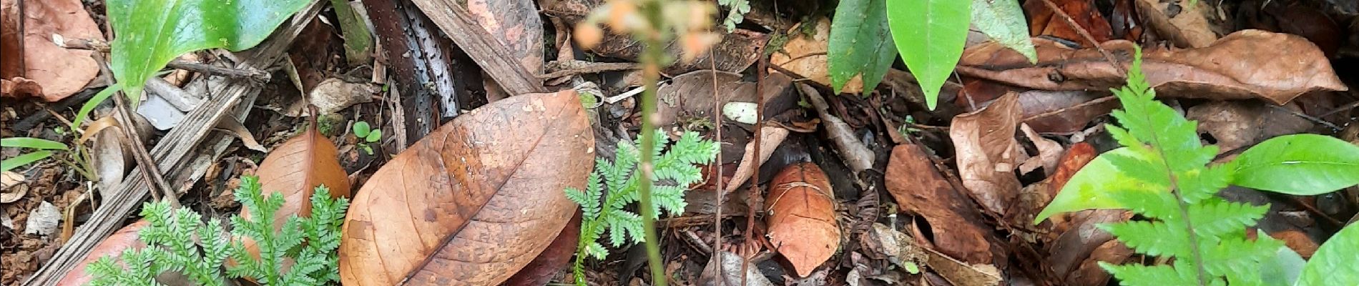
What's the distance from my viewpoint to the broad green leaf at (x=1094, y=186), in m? 0.510 meters
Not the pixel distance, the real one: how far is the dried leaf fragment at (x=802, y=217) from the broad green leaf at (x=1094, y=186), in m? 0.148 meters
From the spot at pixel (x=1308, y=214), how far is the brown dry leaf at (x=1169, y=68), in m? 0.108 meters
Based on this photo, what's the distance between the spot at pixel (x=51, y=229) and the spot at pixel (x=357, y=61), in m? 0.200 meters
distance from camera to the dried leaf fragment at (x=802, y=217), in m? 0.567 meters
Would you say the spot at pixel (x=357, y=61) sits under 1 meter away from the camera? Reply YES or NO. YES
